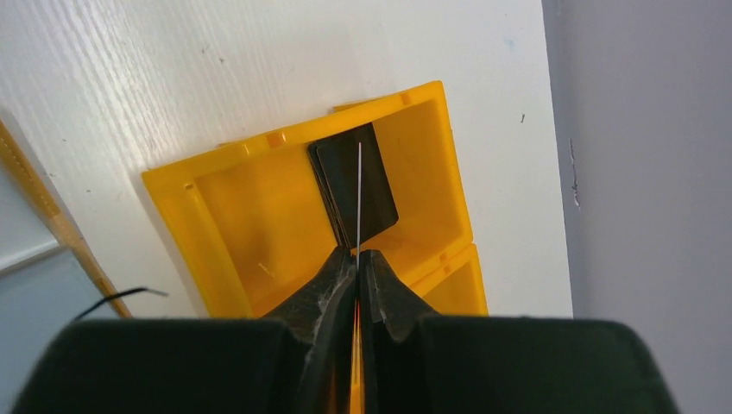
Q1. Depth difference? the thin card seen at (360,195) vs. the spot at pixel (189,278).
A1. approx. 0.054 m

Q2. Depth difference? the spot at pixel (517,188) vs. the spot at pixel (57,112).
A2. approx. 0.249 m

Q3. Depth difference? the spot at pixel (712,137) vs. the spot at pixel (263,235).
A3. approx. 0.135 m

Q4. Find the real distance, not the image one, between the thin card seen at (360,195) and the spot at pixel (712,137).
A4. approx. 0.395 m

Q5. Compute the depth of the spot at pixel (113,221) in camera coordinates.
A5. approx. 0.208 m

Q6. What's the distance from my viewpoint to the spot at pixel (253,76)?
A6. approx. 0.245 m

